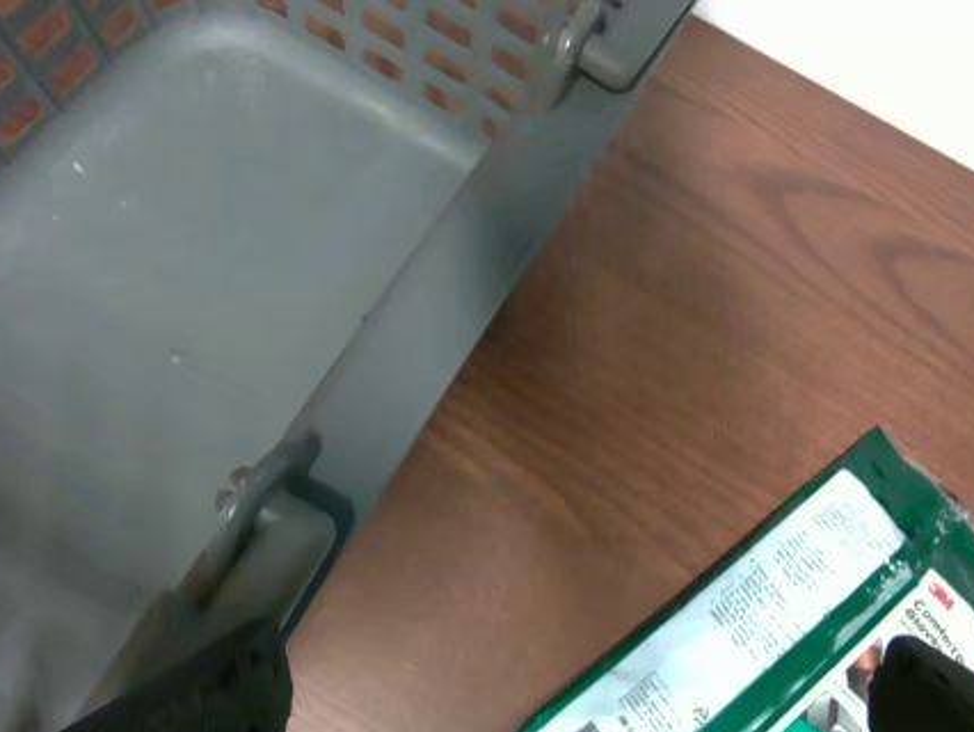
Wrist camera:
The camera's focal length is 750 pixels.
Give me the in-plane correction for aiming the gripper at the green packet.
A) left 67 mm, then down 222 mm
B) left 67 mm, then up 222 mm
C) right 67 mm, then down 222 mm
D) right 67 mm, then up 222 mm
C) right 67 mm, then down 222 mm
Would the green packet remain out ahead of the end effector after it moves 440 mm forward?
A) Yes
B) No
B) No
